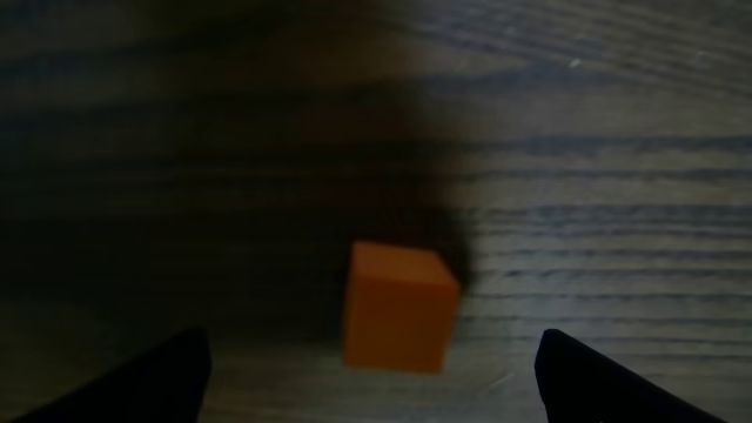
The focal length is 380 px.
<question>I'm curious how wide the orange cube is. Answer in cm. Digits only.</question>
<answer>2.7</answer>
